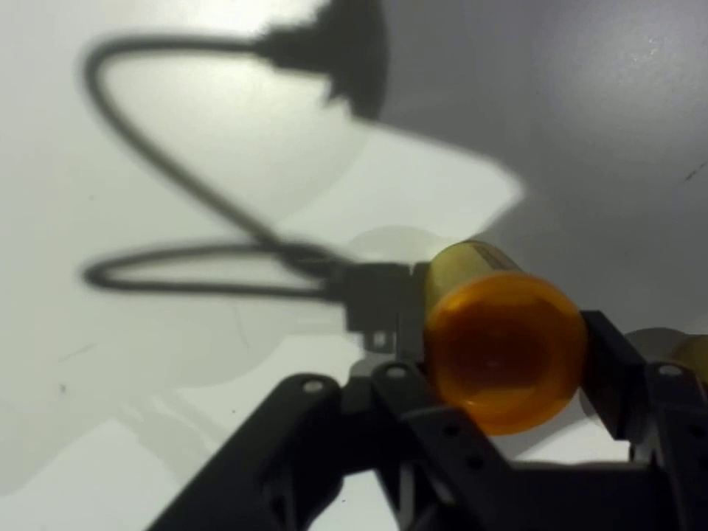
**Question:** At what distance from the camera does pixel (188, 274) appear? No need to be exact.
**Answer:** It's about 8 inches away.

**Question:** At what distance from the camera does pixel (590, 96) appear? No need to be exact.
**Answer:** It's about 7 inches away.

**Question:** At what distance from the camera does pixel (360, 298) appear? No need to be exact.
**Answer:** It's about 8 inches away.

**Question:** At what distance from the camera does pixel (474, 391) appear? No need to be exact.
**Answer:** It's about 6 inches away.

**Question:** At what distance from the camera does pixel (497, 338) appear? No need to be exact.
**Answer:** It's about 6 inches away.

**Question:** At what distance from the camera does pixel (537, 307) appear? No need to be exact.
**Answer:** It's about 6 inches away.

